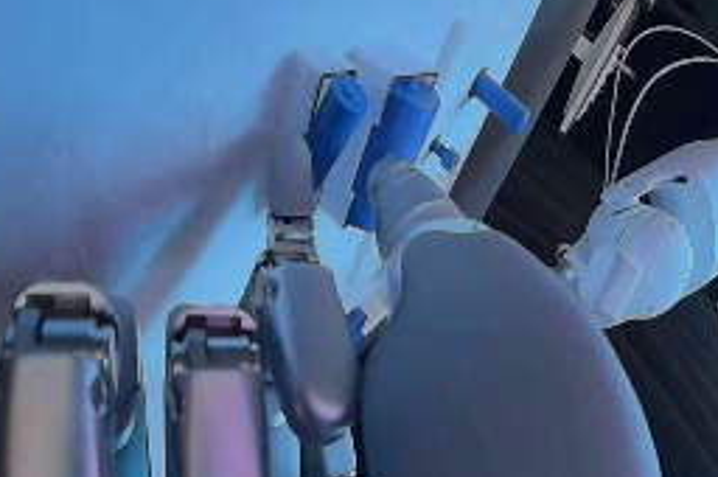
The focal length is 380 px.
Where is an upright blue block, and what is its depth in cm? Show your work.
Location: (399, 127)
Edges: (368, 139), (417, 159)
Apparent size = √((417 − 368)² + (159 − 139)²) = 53 px
Actual size ≈ 2.2 cm
Distance = focal length × actual size ÷ apparent size = 380 × 2.2 ÷ 53 = 15.8 cm
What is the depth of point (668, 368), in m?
1.43
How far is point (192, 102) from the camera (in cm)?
9.8
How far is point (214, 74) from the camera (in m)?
0.10
